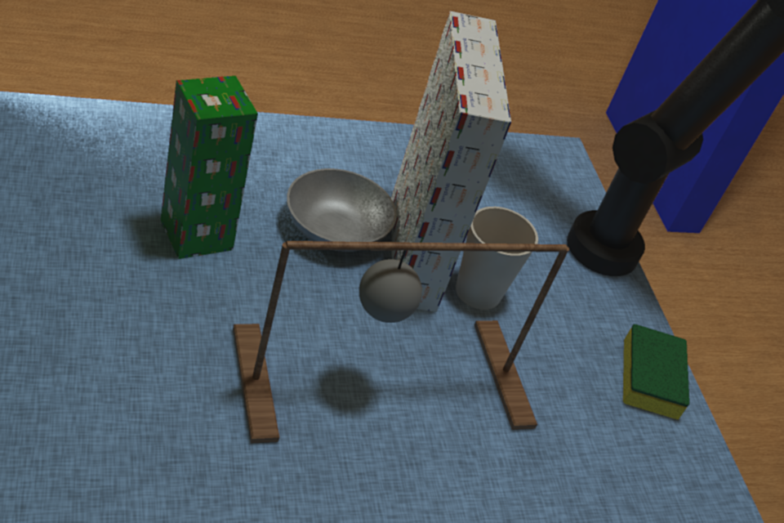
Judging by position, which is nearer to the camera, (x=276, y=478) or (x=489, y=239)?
(x=276, y=478)

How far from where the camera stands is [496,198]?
1.492 metres

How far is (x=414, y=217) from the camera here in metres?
1.238

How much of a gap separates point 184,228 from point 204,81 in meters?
0.178

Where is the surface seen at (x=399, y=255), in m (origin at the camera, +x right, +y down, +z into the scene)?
(0.010, -0.008, 1.294)

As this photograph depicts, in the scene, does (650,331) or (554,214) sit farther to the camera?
(554,214)

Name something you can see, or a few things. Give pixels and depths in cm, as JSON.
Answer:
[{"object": "box", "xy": [207, 164], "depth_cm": 116.5}]

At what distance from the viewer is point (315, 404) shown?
1.150 meters

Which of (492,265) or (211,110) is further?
(492,265)

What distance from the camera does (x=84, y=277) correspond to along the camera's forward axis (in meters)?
1.202

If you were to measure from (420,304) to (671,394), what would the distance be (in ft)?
1.059

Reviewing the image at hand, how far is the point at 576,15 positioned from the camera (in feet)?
11.936

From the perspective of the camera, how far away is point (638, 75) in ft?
9.967

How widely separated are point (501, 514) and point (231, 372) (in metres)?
0.334

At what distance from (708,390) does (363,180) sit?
139.4 centimetres

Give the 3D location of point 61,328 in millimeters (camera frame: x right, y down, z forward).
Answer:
(-366, 74, 1142)

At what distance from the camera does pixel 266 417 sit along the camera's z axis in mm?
1106

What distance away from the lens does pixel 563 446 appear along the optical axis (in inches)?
46.92
